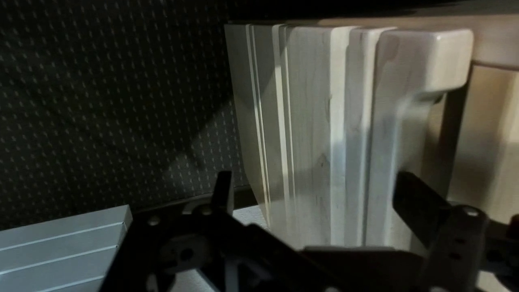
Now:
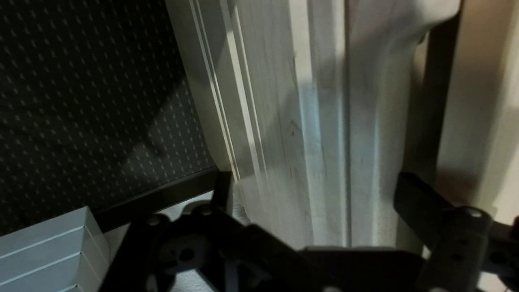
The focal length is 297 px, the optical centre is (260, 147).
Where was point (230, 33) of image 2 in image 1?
[278, 68]
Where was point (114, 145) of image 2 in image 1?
[159, 153]
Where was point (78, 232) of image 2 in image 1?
[117, 227]
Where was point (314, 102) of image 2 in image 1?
[343, 140]
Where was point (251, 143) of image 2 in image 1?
[284, 170]
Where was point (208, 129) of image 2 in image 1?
[246, 149]
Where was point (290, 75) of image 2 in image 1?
[325, 113]
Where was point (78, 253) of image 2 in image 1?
[114, 246]
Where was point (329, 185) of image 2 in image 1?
[348, 216]
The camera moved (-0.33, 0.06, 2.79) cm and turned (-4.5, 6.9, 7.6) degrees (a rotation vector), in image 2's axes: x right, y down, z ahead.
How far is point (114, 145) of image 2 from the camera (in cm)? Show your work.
Match in image 1: (159, 153)
Lens distortion: small
With the camera's turn undone = (159, 153) rotated by (4.5, -6.9, -7.6) degrees = (118, 146)
Shift in x = 118 - 114 = 4 px, too small to triangulate
Estimated depth: about 79.3 cm
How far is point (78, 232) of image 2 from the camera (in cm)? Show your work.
Match in image 1: (117, 227)
Lens distortion: small
With the camera's turn undone = (117, 227) rotated by (4.5, -6.9, -7.6) degrees = (85, 228)
Shift in x = 85 - 78 = 7 px, too small to triangulate
Estimated depth: about 57.3 cm
